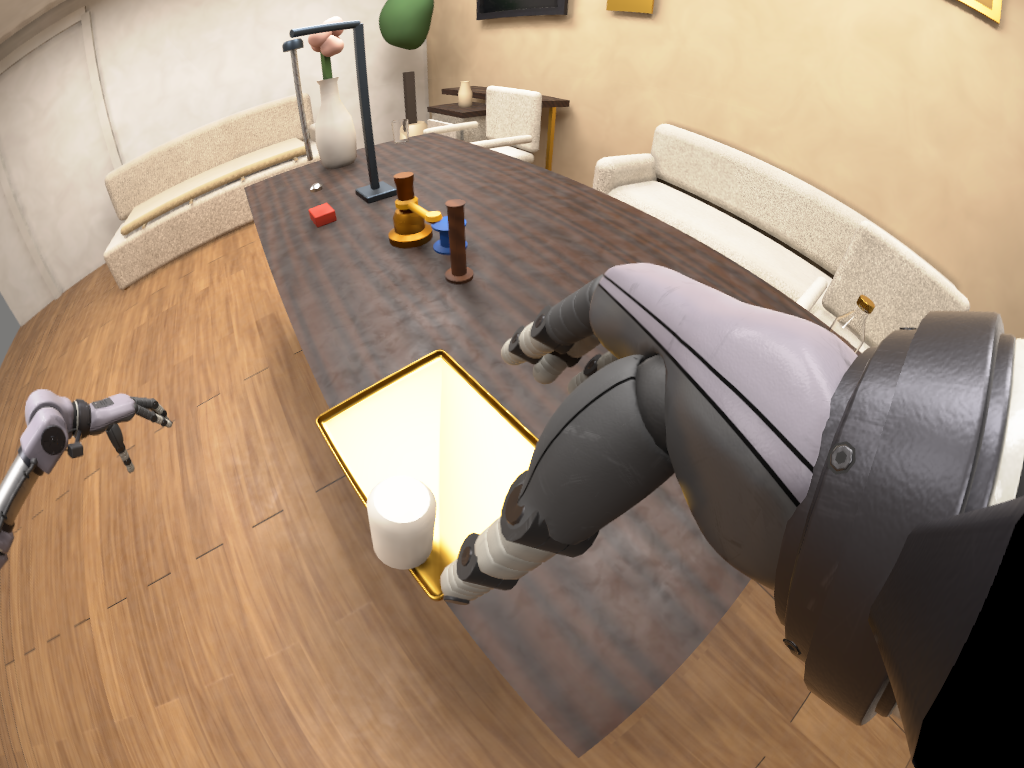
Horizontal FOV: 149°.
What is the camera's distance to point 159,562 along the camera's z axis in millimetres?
940

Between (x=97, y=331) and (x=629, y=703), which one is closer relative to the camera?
(x=629, y=703)

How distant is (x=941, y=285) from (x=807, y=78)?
1397 mm

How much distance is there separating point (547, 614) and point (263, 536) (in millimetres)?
1183

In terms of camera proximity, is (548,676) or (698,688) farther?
(698,688)

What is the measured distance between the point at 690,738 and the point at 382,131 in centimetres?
590.7

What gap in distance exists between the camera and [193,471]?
121.5 cm

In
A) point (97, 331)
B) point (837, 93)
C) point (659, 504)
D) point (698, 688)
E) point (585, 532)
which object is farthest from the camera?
point (97, 331)

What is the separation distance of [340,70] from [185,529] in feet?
15.871

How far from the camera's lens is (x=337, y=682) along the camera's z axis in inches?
31.97

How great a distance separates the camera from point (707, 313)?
6.9 cm

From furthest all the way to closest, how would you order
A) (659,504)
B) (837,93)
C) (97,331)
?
(97,331), (837,93), (659,504)

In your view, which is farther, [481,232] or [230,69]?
[230,69]

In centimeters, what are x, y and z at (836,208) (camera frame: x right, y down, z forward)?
(178.0, -96.3, 148.5)

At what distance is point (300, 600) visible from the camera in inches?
37.97

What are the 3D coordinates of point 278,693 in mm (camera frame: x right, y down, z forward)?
(-683, 906, 752)

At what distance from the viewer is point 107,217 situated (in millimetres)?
2416

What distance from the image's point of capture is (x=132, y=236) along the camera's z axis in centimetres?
200.8

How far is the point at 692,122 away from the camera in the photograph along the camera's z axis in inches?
79.74

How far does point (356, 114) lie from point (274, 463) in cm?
452.9

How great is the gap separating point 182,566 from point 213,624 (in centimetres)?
26.9

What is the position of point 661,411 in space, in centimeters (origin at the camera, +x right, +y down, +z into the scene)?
(2.9, 0.5, 7.2)

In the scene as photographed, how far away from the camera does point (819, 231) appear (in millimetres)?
1631
